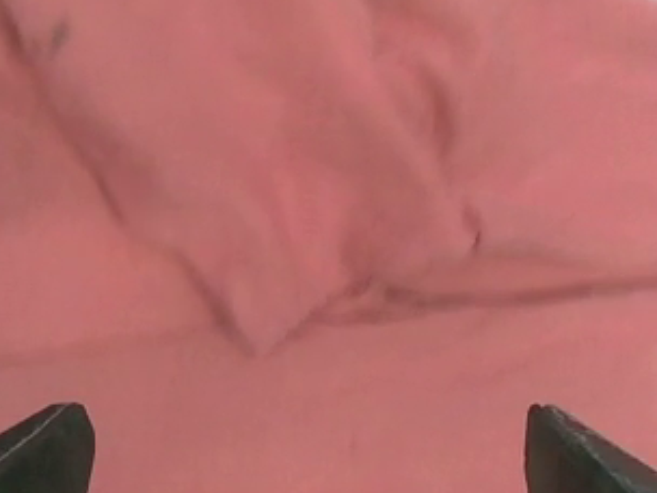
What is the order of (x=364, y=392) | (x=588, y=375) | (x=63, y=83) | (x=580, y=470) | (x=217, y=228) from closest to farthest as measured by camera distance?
(x=580, y=470) < (x=63, y=83) < (x=217, y=228) < (x=364, y=392) < (x=588, y=375)

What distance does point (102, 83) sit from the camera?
0.955 feet

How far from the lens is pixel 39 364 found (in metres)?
0.303

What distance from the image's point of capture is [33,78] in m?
0.285

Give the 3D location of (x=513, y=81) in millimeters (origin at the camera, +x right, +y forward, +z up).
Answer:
(73, 332, 65)

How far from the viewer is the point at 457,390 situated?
351 millimetres

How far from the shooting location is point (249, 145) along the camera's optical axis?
308 mm

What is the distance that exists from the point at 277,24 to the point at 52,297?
0.411 feet

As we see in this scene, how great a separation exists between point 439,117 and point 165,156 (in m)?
0.105

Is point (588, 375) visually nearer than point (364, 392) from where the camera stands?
No

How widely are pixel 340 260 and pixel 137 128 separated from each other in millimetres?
89

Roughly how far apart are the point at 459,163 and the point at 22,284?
169mm

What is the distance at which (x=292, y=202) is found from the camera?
31.6 cm

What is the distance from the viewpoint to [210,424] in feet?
1.066

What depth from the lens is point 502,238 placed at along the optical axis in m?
0.342

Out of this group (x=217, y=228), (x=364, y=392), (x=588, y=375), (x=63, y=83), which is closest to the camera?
(x=63, y=83)

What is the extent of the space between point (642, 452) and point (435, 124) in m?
0.187

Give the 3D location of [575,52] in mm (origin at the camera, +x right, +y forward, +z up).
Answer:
(99, 337, 77)

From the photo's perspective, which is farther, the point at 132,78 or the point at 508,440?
the point at 508,440

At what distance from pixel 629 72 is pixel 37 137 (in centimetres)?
23.1

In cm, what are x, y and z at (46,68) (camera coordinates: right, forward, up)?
(-9.4, 28.5, 5.9)

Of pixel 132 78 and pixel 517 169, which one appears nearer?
pixel 132 78

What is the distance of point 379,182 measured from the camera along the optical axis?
1.063 feet
